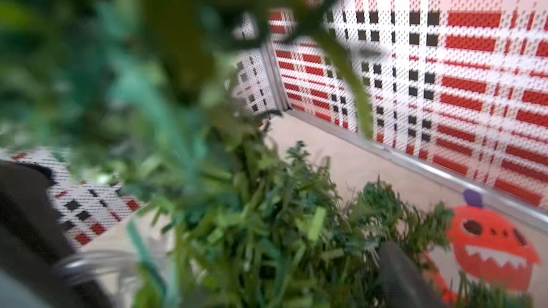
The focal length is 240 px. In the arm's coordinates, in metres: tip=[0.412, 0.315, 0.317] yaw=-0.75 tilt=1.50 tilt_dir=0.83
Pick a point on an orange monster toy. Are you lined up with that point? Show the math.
Orange monster toy: pixel (493, 250)
Spot straight below the gripper: below the image
Gap right in the image ~ 0.183 m
Gap up in the image ~ 0.121 m
Image right, in the arm's axes = (cos(yaw), sin(yaw)) = (cos(-0.75), sin(-0.75)) = (0.732, -0.682)
Image up, in the arm's axes = (-sin(yaw), cos(yaw)) = (0.682, 0.732)
Move = gap right * image right + gap up * image up = 0.183 * (0.732, -0.682) + 0.121 * (0.682, 0.732) = (0.216, -0.036) m
Goal = tip + move = (0.412, 0.315) + (0.216, -0.036) = (0.628, 0.279) m
Length of the move = sqrt(0.216**2 + (-0.036)**2) = 0.219 m
Lined up (within 0.02 m)? 0.219 >= 0.02, so no
